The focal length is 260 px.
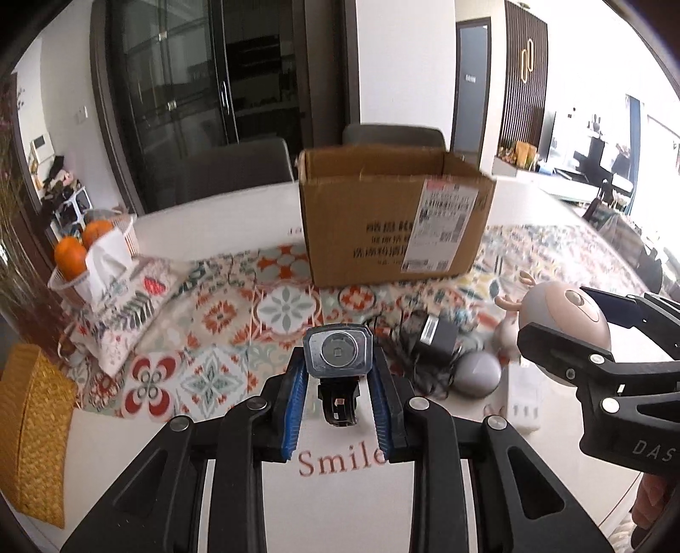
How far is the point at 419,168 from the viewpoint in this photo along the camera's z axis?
1.207 feet

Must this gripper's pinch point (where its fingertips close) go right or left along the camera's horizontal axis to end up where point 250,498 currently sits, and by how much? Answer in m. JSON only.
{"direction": "left", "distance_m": 0.019}

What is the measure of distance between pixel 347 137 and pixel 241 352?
2.473 feet

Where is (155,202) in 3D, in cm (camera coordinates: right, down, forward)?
(-126.2, -60.2, 142.3)

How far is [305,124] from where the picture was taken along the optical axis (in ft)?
4.672

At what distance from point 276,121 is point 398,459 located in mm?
3427

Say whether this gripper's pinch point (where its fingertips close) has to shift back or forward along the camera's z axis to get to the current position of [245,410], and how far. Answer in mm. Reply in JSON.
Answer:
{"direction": "back", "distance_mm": 57}

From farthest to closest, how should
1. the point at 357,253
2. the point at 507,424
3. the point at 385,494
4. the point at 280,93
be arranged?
the point at 280,93 > the point at 357,253 > the point at 385,494 > the point at 507,424

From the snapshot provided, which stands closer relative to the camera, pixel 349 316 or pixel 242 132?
pixel 349 316

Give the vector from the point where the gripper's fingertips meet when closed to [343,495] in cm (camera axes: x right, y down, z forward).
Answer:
(0.6, 14.4, 4.6)

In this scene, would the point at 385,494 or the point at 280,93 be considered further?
the point at 280,93

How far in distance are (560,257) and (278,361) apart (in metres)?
0.558

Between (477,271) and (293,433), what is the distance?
1.263 feet

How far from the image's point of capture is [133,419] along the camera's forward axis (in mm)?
214

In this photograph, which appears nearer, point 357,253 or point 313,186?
point 313,186

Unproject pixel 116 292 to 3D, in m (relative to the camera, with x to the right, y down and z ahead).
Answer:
(-0.312, 0.004, 0.273)

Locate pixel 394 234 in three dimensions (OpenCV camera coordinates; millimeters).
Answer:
(66, -63, 290)

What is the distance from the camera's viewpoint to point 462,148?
3.183 metres

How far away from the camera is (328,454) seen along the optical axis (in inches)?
8.06

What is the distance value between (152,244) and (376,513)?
635mm

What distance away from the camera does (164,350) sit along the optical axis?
11.33 inches

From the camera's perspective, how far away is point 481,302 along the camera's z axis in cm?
32.5

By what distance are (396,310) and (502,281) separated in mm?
189

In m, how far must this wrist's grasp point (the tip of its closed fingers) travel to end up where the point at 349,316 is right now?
0.190

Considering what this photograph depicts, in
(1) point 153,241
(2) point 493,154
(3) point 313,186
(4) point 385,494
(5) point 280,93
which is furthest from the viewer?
(5) point 280,93

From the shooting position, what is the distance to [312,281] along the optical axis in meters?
0.367

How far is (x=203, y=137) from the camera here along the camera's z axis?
122.9cm
